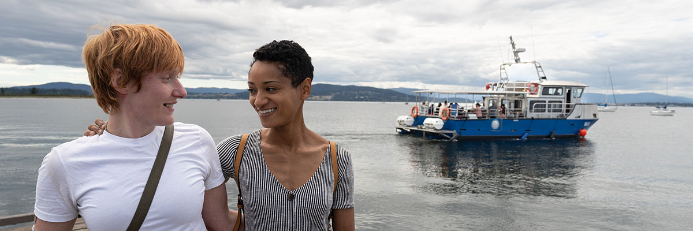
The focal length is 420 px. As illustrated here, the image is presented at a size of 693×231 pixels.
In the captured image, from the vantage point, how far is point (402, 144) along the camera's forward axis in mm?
30266

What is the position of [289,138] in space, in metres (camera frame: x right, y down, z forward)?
(-0.28, 0.12, 2.06)

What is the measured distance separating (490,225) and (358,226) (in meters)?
3.69

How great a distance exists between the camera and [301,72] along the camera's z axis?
6.50ft

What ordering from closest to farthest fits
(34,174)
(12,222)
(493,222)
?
1. (12,222)
2. (493,222)
3. (34,174)

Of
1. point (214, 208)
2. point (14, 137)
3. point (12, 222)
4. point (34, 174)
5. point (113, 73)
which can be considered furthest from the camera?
point (14, 137)

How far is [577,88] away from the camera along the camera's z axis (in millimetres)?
32594

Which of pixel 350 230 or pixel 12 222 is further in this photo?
pixel 12 222

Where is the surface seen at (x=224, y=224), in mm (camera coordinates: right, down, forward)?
(-619, 555, 2115)

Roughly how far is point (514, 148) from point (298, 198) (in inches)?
1113

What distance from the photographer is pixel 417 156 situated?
2425 cm

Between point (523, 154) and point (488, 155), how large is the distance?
2.46 meters

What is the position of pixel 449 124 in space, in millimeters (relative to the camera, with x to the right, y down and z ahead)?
(7525, 653, 30469)

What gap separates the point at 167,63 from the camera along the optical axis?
5.40 ft

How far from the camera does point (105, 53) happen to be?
1523 millimetres

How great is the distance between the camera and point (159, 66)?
163cm

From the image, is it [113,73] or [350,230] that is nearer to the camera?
[113,73]

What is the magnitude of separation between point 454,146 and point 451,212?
1611 cm

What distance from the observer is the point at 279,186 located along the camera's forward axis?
6.45ft

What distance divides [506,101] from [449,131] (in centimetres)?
635

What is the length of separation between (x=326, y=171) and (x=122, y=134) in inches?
35.6

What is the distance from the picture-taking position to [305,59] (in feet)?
6.57

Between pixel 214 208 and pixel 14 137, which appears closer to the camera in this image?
pixel 214 208
